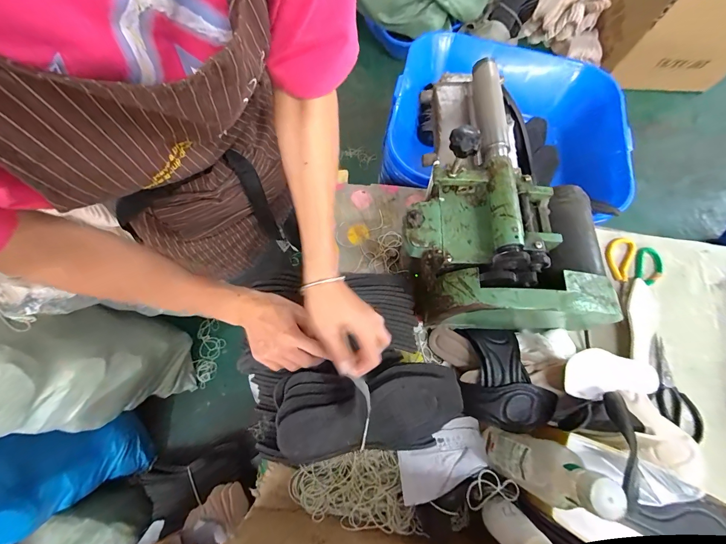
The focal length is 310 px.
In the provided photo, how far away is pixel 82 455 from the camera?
33.86 inches

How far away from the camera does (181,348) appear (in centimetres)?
106.8

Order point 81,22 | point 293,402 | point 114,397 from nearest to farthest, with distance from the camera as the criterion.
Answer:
point 81,22, point 293,402, point 114,397

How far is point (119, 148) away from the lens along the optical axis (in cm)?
21.9

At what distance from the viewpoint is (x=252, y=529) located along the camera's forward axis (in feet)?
1.432

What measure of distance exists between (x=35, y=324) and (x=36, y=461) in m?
0.426

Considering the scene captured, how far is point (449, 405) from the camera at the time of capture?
43.5 cm

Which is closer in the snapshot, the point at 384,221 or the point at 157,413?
the point at 384,221

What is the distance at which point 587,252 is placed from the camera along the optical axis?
44.6 cm

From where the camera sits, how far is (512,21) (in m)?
1.596

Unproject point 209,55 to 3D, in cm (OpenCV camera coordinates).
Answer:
(-10.8, -15.2, 21.9)

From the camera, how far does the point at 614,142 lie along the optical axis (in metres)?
0.790

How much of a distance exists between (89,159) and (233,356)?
1.143 m

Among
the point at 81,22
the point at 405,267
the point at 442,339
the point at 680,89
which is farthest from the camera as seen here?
the point at 680,89

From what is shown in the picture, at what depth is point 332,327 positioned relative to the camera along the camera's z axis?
33.9cm

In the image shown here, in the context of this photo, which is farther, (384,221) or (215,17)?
(384,221)

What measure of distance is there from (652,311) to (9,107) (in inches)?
34.70

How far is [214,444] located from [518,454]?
108.3 cm

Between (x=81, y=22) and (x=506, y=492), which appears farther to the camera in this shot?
(x=506, y=492)

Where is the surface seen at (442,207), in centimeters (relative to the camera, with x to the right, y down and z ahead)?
(11.1, -9.0, 43.7)

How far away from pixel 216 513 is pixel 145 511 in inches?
13.42

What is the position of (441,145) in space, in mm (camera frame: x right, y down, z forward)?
(121, -194, 478)

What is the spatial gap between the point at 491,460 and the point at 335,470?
0.813 feet
